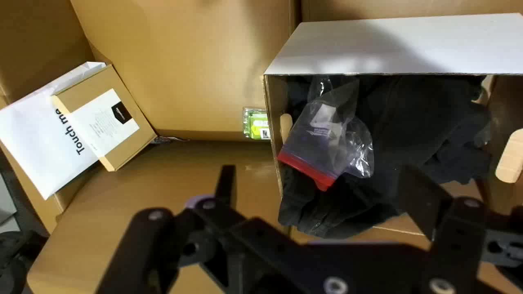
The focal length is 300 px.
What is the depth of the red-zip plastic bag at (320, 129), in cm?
45.5
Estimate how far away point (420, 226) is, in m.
0.14
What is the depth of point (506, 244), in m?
0.11
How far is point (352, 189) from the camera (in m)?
0.59
